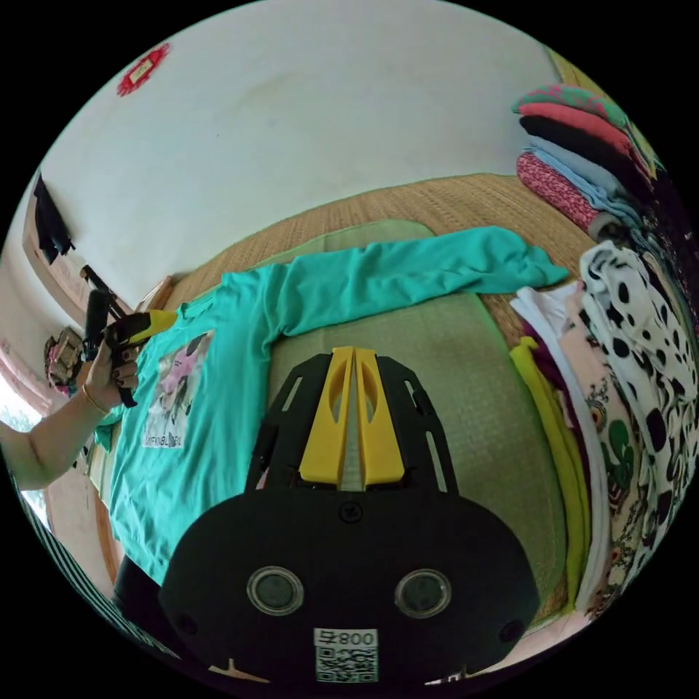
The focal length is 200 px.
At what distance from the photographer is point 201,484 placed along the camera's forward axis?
213 mm

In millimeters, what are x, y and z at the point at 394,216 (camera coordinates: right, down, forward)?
(109, -351, 438)

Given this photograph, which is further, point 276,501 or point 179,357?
point 179,357

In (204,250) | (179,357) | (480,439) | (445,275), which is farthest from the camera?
(204,250)

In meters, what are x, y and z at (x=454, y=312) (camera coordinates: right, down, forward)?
(0.137, -0.059, 0.246)

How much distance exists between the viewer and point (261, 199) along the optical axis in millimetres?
586

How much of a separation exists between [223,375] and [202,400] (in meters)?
0.06

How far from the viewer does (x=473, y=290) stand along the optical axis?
0.819ft

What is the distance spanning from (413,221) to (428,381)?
387 millimetres

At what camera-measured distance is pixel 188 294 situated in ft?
2.08

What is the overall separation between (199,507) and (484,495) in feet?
1.16

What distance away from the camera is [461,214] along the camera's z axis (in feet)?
1.22

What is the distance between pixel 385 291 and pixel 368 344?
0.09 metres

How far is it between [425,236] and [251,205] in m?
0.67

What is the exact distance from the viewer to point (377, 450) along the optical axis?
6.6 centimetres

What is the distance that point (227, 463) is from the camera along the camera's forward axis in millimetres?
226

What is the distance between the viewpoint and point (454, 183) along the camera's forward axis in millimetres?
485

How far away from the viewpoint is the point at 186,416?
29.6 cm

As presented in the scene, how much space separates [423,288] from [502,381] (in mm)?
160

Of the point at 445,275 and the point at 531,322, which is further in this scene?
the point at 445,275

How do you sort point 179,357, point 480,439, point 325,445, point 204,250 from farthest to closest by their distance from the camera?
point 204,250 → point 179,357 → point 480,439 → point 325,445

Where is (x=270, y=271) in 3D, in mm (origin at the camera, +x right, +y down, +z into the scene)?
(-184, -192, 423)

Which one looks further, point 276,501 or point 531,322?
point 531,322
